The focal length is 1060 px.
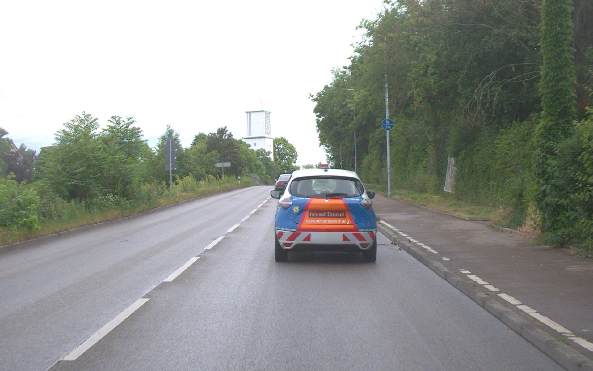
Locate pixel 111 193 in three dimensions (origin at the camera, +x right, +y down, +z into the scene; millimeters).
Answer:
(-5967, 389, 34441)

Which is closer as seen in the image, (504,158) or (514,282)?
(514,282)

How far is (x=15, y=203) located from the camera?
22287 millimetres

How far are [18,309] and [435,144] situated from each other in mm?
47671

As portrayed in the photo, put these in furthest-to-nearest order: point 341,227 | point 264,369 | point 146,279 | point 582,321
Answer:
point 341,227
point 146,279
point 582,321
point 264,369

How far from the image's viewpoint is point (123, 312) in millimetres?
11159

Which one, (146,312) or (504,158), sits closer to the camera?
(146,312)

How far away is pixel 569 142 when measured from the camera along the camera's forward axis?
18.4 meters

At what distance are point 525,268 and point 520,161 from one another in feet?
52.0

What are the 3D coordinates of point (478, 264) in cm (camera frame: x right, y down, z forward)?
(280, 125, 1610)

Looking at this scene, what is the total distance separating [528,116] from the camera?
34.2m

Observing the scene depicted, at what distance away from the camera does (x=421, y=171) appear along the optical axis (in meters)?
59.0

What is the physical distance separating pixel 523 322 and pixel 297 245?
676 centimetres

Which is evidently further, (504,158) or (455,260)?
(504,158)

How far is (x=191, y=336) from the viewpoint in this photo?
977cm

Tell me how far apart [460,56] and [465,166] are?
6.08 metres

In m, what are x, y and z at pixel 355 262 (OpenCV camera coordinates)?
(0.96, 1.26, 16.62)

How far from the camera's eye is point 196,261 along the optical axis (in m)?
17.7

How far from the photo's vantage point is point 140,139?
40.5 meters

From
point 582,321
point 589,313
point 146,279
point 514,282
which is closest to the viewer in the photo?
point 582,321

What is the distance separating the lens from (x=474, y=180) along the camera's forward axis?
40.2 meters

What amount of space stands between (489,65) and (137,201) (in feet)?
42.1

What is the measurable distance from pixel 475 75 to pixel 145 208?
39.9 feet
